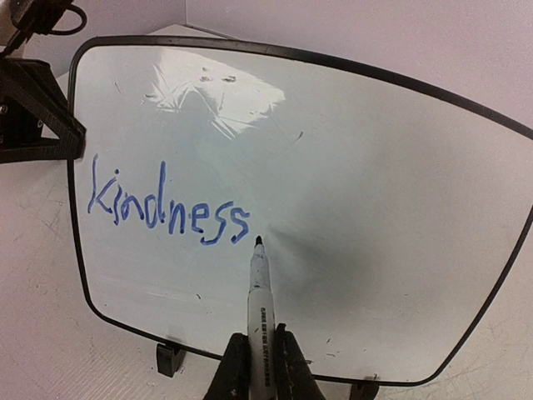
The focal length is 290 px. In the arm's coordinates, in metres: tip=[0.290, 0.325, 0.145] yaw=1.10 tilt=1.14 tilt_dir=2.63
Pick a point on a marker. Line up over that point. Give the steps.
Marker: pixel (261, 325)
Where the gripper would land: (266, 346)
Offset right in the image ≈ -0.003 m
Offset up in the image ≈ 0.005 m
Image right, in the arm's axes = (cos(yaw), sin(yaw)) = (cos(1.10), sin(1.10)) = (0.454, 0.891)
Image up, in the arm's axes = (-sin(yaw), cos(yaw)) = (-0.891, 0.454)
Move = offset right × image right + offset up × image up = -0.003 × (0.454, 0.891) + 0.005 × (-0.891, 0.454) = (-0.006, 0.000) m
New position = tip + move = (0.290, 0.325) + (-0.006, 0.000) = (0.284, 0.325) m
Length of the move = √((-0.006)² + 0.000²) = 0.006 m
Lined up to begin with (within 0.02 m)? 0.006 < 0.02, so yes
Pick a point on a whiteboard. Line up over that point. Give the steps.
Whiteboard: pixel (384, 187)
Where the gripper would land: (266, 346)
Offset right in the image ≈ 0.058 m
Offset up in the image ≈ 0.067 m
Image right, in the arm's axes = (cos(yaw), sin(yaw)) = (cos(1.10), sin(1.10)) = (0.454, 0.891)
Image up, in the arm's axes = (-sin(yaw), cos(yaw)) = (-0.891, 0.454)
Move = offset right × image right + offset up × image up = 0.058 × (0.454, 0.891) + 0.067 × (-0.891, 0.454) = (-0.033, 0.082) m
New position = tip + move = (0.290, 0.325) + (-0.033, 0.082) = (0.257, 0.407) m
Length of the move = √((-0.033)² + 0.082²) = 0.088 m
Lined up to begin with (within 0.02 m)? 0.088 ≥ 0.02, so no
